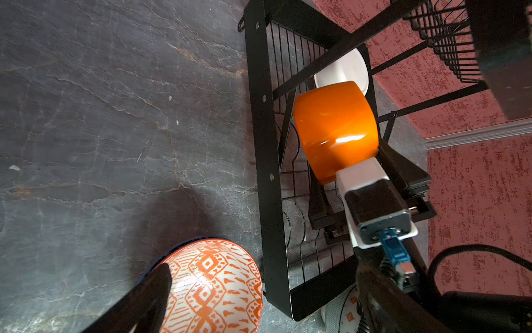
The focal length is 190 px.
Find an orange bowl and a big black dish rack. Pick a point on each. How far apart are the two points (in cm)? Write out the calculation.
Orange bowl: pixel (333, 115), depth ~ 19.5 cm
Big black dish rack: pixel (296, 42), depth ~ 37.6 cm
Gap across the image ~ 18.2 cm
Depth gap = 37.6 - 19.5 = 18.1 cm
Distance = sqrt(gap across the image**2 + depth gap**2) = sqrt(18.2**2 + 18.1**2) = 25.7 cm
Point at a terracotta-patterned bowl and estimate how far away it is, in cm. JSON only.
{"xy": [215, 299], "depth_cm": 20.6}
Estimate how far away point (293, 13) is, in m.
0.305
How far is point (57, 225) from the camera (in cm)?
16.6
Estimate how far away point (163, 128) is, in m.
0.224
